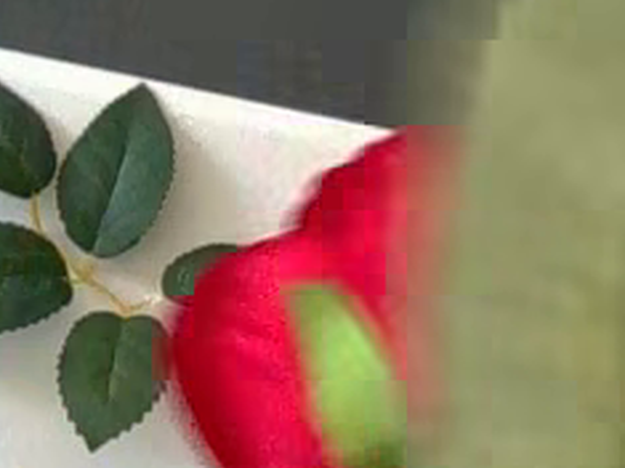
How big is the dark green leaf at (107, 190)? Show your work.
Actual span ≈ 4.7 cm
Edges: (73, 237), (164, 116)
Span in the image = √((164 − 73)² + (237 − 116)²) = 151 px
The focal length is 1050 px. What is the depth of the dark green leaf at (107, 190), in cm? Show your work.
Depth = focal length × actual span / span in the image = 1050 × 4.7 / 151 = 32.7 cm
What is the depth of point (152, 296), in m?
0.309
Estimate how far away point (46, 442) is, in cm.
28.6
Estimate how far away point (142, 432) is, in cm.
29.6
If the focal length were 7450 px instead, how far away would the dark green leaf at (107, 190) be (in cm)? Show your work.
Depth = focal length × actual span / span in the image = 7450 × 4.7 / 151 = 231.9 cm
